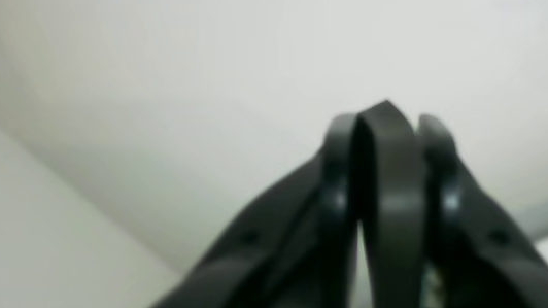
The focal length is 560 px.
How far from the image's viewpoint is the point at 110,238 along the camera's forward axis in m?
0.748

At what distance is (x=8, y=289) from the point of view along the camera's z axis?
63.1 cm

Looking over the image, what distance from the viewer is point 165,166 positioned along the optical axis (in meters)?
0.687

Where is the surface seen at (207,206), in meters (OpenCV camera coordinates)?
(-0.076, 0.065, 0.712)

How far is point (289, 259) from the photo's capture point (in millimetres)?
85

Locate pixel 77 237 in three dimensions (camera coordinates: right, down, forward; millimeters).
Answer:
(-226, 101, 717)

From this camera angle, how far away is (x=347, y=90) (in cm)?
57.2

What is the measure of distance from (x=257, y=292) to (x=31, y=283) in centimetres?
63.4

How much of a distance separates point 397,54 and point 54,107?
14.95 inches

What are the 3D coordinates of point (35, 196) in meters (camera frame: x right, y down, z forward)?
(-0.265, 0.050, 0.701)

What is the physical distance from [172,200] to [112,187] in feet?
0.236

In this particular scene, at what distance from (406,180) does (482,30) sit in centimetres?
46.6

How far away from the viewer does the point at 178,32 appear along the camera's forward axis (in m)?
0.581

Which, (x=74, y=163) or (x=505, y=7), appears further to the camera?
(x=74, y=163)

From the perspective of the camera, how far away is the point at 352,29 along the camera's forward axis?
0.535 m

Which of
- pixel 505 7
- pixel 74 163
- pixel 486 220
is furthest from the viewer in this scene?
pixel 74 163

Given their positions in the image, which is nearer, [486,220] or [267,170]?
[486,220]

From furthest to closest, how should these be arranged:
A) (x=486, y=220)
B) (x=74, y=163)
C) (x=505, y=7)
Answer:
(x=74, y=163)
(x=505, y=7)
(x=486, y=220)

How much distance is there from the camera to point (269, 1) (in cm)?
54.1

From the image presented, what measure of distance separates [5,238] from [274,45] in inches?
13.92

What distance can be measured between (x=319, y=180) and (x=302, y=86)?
491 millimetres

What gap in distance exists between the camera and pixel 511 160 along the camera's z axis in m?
0.574
